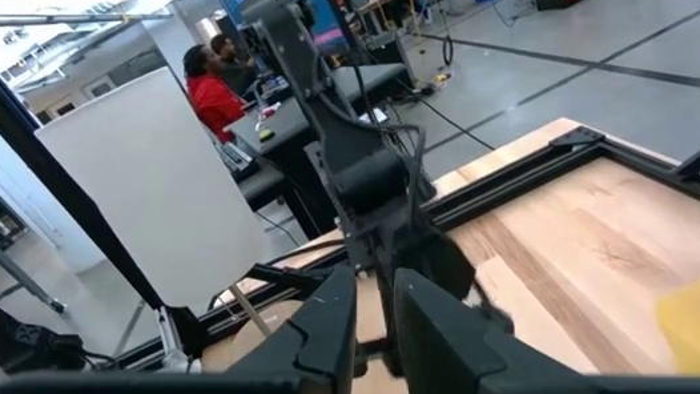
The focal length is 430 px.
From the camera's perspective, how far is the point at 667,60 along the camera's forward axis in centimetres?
271.9

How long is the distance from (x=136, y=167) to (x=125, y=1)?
5.078 meters

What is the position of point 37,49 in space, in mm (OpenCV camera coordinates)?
(-3114, -1466, 4205)

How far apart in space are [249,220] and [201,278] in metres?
0.092

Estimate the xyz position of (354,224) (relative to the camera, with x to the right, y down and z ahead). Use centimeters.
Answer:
(0.4, 2.5, 38.7)

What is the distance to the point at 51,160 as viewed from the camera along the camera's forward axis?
22.03 inches

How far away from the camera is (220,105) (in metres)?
2.771

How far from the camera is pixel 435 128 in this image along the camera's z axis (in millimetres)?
3387

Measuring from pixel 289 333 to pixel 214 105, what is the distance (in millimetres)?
2907

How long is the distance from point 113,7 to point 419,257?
531.8cm

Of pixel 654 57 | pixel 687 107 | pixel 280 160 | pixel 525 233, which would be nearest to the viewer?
pixel 525 233

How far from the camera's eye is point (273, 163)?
116.1 centimetres

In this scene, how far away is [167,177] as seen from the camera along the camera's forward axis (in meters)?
0.463

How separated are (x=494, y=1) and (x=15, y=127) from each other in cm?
628.8

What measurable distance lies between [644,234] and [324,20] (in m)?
0.753

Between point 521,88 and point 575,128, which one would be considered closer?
point 575,128

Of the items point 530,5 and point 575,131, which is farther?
point 530,5

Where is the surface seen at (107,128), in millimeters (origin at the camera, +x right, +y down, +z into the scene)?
(-239, -67, 417)

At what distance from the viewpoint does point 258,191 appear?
113.3 cm

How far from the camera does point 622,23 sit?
3.517 meters

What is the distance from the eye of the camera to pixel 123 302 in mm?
3203

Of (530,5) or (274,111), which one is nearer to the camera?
(274,111)

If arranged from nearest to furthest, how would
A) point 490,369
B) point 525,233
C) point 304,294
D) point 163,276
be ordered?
point 490,369
point 163,276
point 525,233
point 304,294
